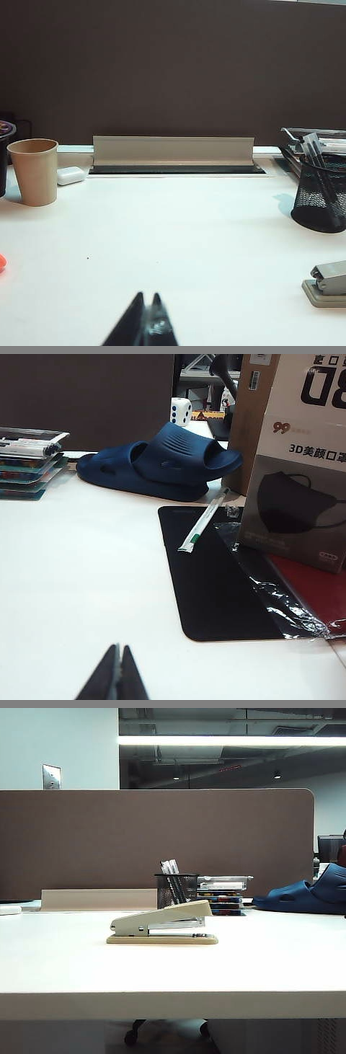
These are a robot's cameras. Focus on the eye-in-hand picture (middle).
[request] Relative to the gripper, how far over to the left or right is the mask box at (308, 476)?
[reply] About 17.6 cm right.
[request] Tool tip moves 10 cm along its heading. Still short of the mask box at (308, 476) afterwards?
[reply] Yes
